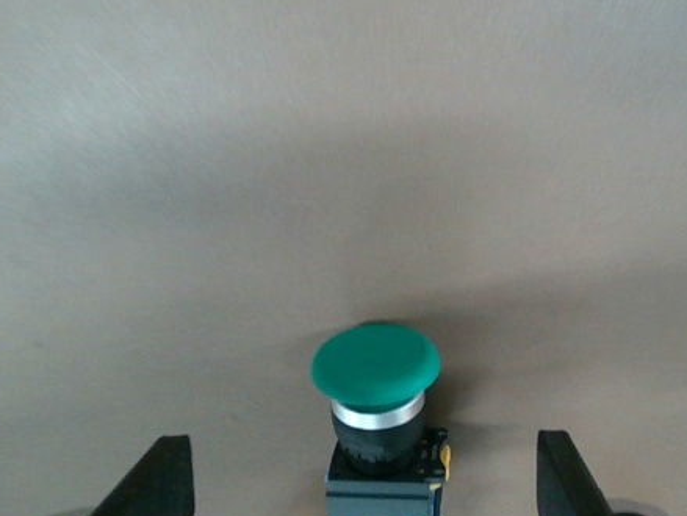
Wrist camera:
### Along the viewing direction, how far away is the table-bound green button at column 376, row 371, in cm?
17.8

### Along the viewing direction, how far away is the spot at column 327, row 268, in cm?
19.7

### Along the viewing direction, how far away is the spot at column 459, row 80, in cm?
17.0

### Along the viewing direction, how far away is the spot at column 8, row 244, in cm?
21.6

